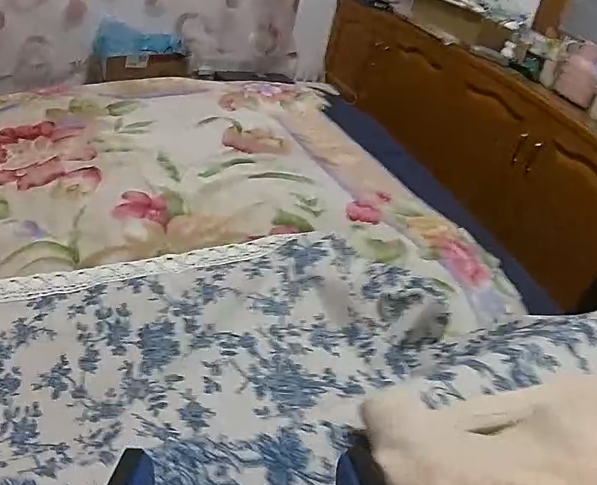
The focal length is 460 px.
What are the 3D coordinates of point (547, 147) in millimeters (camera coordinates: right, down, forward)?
(733, -315, 1216)

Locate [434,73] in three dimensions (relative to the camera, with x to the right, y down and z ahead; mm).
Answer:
(493, -625, 1552)

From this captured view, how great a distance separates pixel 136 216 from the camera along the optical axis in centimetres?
66.6

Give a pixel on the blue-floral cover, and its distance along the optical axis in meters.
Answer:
[102,369], 0.434 meters

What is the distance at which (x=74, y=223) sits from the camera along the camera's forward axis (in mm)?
623

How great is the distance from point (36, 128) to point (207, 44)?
1066 mm

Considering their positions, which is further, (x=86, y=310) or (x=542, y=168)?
(x=542, y=168)

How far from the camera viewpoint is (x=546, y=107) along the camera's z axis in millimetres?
1203

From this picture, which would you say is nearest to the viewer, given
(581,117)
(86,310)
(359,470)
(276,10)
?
(359,470)

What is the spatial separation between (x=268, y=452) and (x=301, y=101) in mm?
1172

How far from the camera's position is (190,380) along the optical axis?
39.5 cm

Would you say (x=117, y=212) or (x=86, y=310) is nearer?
(x=86, y=310)

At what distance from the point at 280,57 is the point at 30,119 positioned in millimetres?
1280

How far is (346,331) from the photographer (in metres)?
0.490

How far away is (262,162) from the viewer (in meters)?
0.894

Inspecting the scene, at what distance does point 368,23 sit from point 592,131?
104.6 cm

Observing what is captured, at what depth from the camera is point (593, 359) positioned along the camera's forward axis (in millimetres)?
238

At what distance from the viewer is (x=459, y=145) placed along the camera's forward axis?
1.505m
